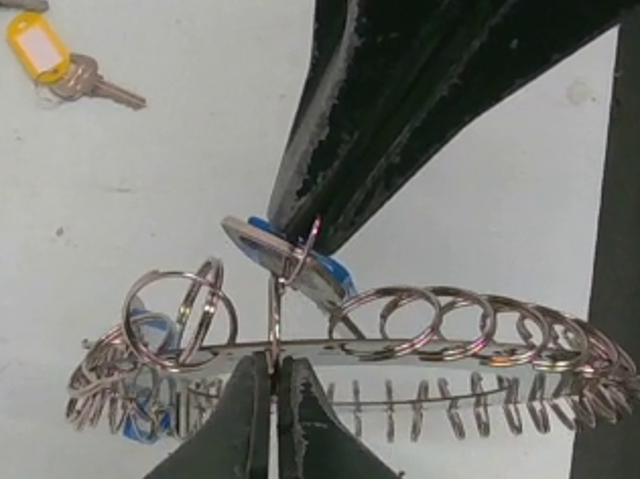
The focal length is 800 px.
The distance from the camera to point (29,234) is 379 mm.
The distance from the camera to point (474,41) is 101 mm.
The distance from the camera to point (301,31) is 408 mm.
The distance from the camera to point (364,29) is 102 mm.
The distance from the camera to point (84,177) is 388 mm.
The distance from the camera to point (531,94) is 389 mm.
